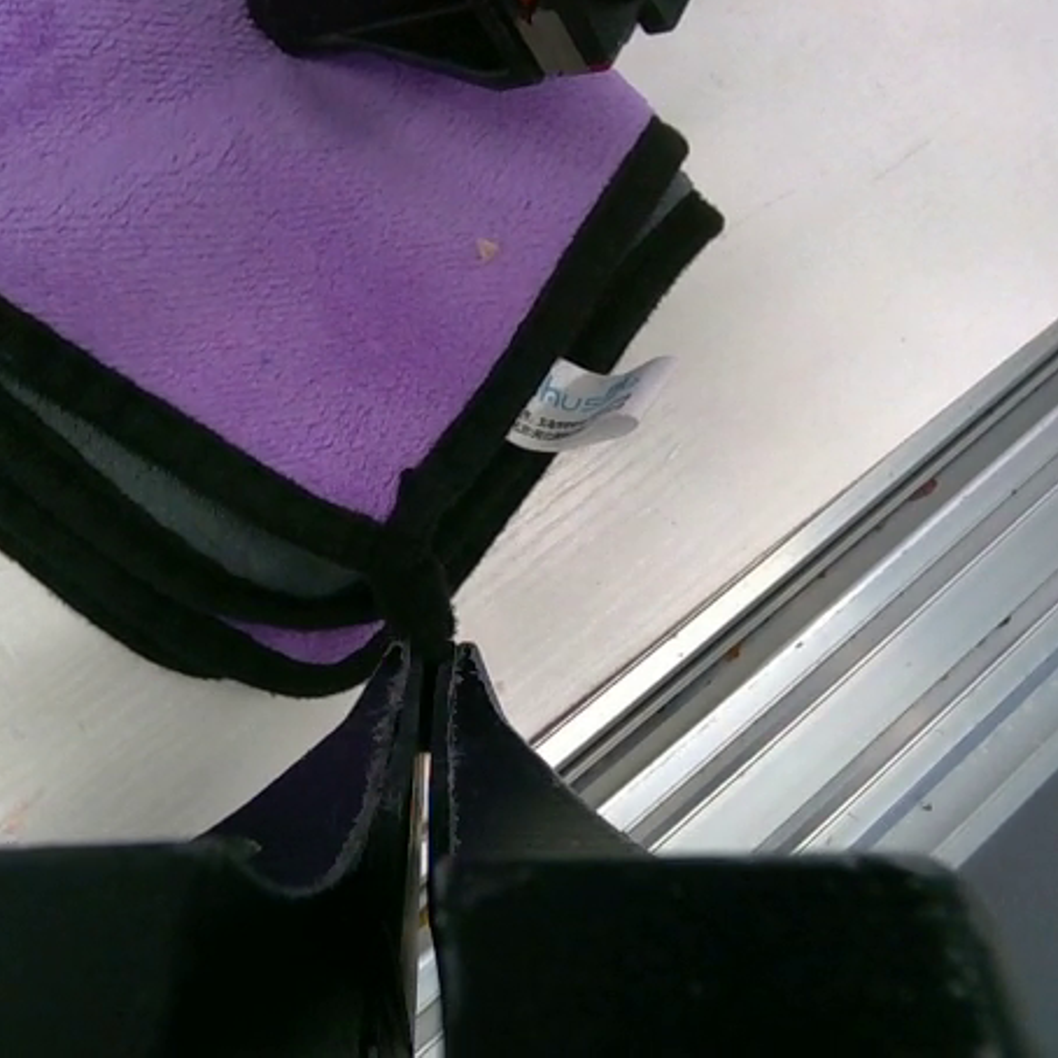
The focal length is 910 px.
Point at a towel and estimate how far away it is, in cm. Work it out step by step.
Position in the image: (199, 306)
Edge pixels: (58, 590), (252, 26)
Apparent size = sqrt((252 - 58)^2 + (590 - 26)^2) = 596 px
Real size ≈ 11.6 cm
Depth = focal length * real size / apparent size = 910 * 11.6 / 596 = 17.7 cm
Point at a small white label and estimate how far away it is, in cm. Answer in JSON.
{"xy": [581, 406], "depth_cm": 19.3}
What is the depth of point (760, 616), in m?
0.233
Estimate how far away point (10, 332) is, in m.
0.160
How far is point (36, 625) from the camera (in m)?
0.179
